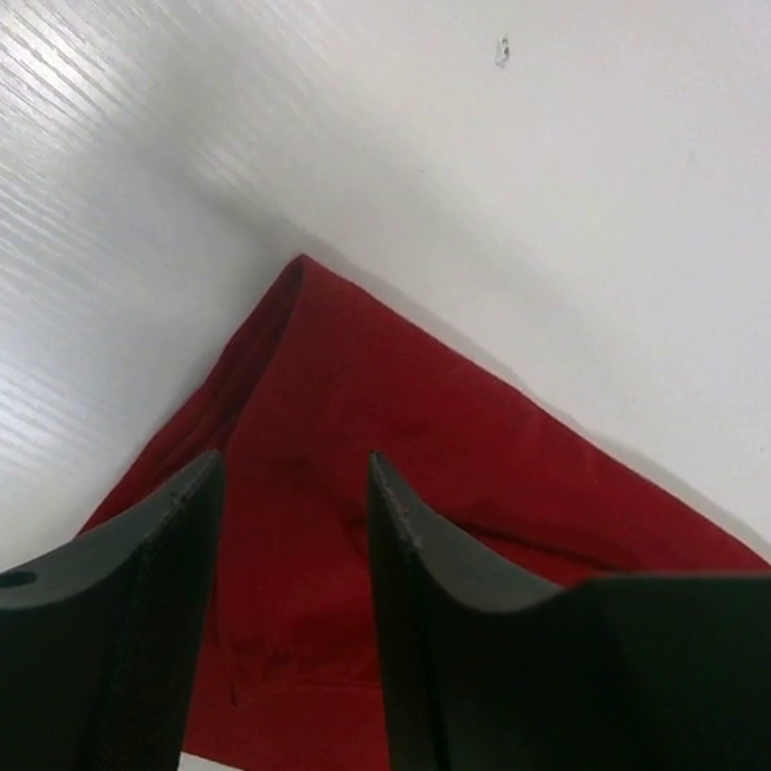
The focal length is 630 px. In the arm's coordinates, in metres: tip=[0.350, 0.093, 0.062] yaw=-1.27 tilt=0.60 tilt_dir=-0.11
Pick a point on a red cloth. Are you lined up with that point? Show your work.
Red cloth: pixel (325, 381)
Going straight down, the gripper lands at: (257, 397)
Offset right in the picture ~ 0.020 m
Offset up in the picture ~ 0.003 m
Picture right, in the arm's axes = (cos(yaw), sin(yaw)) = (cos(-1.27), sin(-1.27)) = (0.296, -0.955)
Picture up, in the arm's axes = (-sin(yaw), cos(yaw)) = (0.955, 0.296)
Move = offset right * picture right + offset up * picture up = 0.020 * (0.296, -0.955) + 0.003 * (0.955, 0.296) = (0.009, -0.018) m
Target = tip + move = (0.350, 0.093) + (0.009, -0.018) = (0.359, 0.075) m
Length of the move = sqrt(0.009**2 + (-0.018)**2) = 0.02012 m
Lined up (within 0.02 m)? 0.02012 >= 0.02, so no
